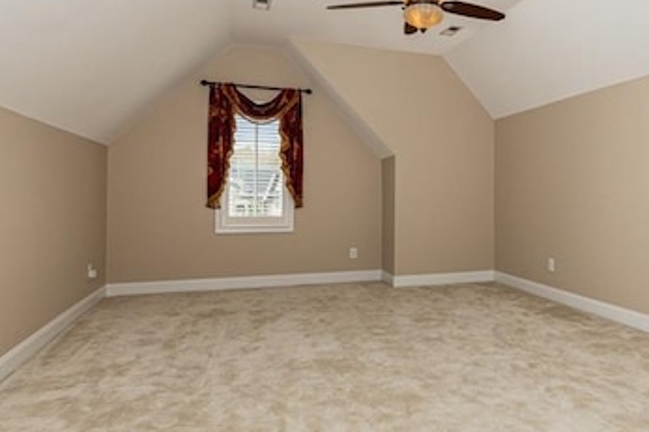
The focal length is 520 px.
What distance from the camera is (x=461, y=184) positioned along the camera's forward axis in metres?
6.25

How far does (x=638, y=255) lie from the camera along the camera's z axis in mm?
3940

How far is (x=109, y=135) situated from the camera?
5721 mm

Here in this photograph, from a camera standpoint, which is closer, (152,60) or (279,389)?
(279,389)

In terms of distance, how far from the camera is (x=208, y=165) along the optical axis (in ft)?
20.5

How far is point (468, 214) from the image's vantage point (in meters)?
6.28

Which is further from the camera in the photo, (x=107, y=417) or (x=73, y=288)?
(x=73, y=288)

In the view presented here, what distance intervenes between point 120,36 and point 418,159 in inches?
136

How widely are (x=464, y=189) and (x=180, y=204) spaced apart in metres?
3.31

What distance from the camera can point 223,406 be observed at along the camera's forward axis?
9.57ft

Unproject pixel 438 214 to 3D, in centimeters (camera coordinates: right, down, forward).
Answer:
(143, -3, 621)

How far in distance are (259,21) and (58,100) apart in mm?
1983

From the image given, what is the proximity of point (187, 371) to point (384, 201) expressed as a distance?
3.63 meters

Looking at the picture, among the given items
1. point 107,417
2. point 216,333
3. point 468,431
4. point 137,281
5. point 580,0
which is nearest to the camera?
point 468,431

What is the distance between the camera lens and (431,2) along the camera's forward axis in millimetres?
3095

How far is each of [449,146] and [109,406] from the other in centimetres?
453

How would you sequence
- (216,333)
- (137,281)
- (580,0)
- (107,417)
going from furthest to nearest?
(137,281), (216,333), (580,0), (107,417)

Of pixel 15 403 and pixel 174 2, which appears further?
pixel 174 2

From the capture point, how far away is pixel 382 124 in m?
5.97

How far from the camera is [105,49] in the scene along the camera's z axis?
3.74m

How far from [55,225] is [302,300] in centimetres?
226

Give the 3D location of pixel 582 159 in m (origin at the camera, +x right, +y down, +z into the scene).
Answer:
(2.52, -0.55, 4.65)

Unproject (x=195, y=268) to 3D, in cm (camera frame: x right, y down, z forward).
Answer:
(-138, 59, 632)
